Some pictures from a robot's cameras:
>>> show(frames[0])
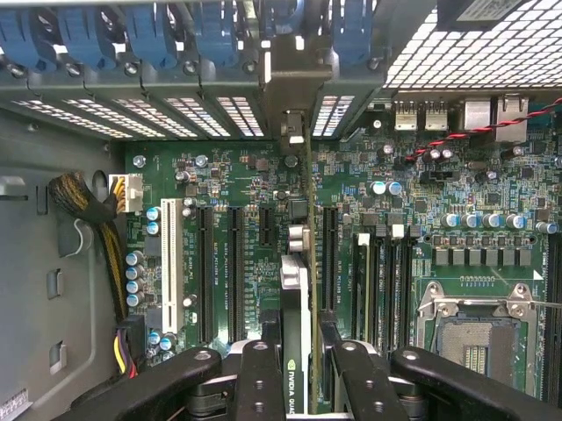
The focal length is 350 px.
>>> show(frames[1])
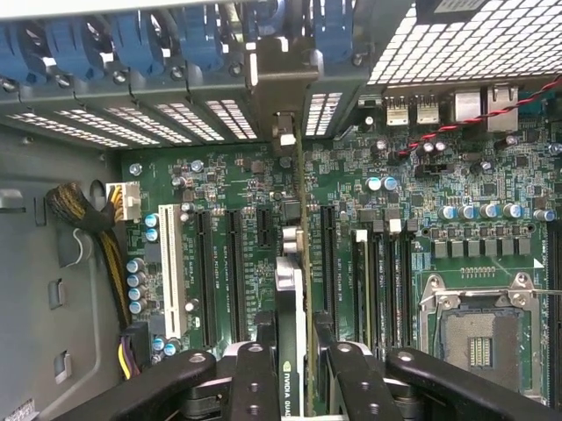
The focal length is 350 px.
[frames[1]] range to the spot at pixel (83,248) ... 189mm
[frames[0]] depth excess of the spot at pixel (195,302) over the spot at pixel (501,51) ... 92mm
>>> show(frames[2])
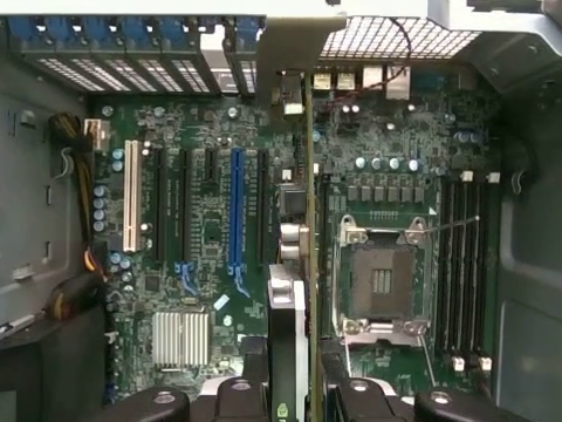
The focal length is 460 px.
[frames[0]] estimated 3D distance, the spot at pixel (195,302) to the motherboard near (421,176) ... 169mm
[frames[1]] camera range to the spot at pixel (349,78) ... 117mm
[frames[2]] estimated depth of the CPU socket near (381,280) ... 367mm
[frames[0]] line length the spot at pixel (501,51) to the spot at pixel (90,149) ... 213mm
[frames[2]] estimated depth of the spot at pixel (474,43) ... 290mm
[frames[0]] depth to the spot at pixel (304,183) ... 225mm
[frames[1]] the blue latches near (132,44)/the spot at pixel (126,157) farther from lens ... the spot at pixel (126,157)
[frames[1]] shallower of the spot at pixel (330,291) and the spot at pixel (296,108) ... the spot at pixel (296,108)
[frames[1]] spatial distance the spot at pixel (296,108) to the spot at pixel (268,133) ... 49mm
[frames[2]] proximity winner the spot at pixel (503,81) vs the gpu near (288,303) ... the gpu near (288,303)
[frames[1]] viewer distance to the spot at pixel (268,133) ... 197mm
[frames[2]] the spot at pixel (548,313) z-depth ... 304mm
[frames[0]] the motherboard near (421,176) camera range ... 220mm
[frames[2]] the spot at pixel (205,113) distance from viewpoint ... 364mm
